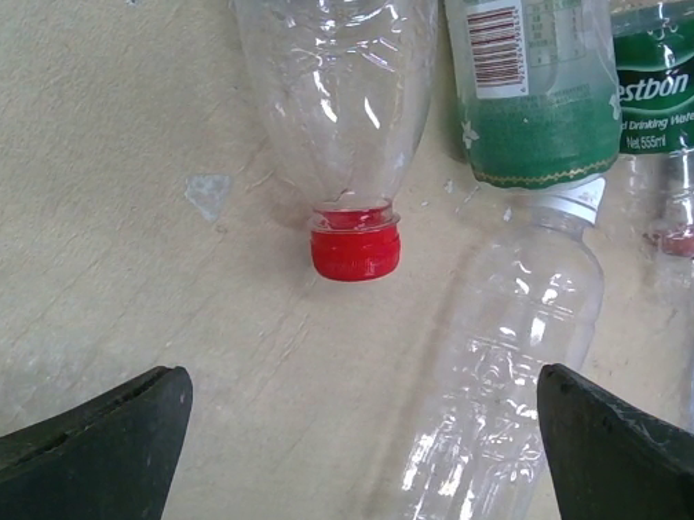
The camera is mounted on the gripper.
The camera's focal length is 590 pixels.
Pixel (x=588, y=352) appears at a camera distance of 14.0 inches.
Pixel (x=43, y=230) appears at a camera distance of 7.7 inches.
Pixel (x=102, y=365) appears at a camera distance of 8.5 inches.
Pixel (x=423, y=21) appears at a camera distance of 7.1 inches.
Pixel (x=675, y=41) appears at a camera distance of 9.6 inches.
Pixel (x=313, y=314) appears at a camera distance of 9.9 inches.
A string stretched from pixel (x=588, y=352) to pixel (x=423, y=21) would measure 9.9 inches.
